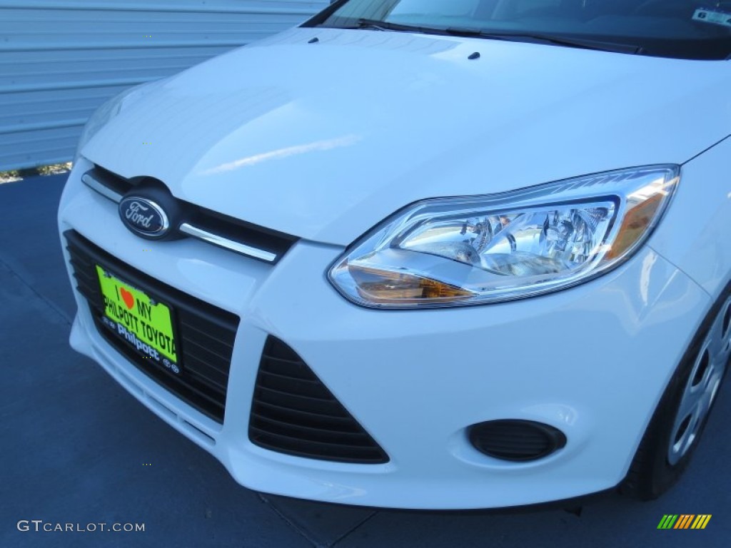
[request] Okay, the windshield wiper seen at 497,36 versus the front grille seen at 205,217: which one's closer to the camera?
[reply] The front grille is closest.
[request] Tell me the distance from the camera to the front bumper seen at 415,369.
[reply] Close to 1.64 metres.
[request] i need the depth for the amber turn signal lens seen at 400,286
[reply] The camera is 1.67 metres from the amber turn signal lens seen at 400,286.
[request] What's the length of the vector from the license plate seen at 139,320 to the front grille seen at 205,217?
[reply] Somewhere around 0.27 metres.
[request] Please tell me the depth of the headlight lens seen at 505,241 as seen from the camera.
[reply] 1.68 metres.
